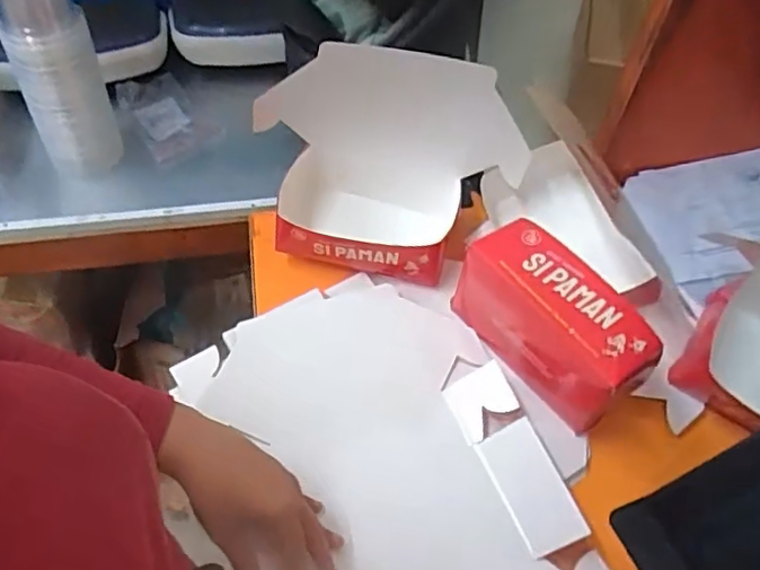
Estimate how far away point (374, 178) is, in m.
0.60
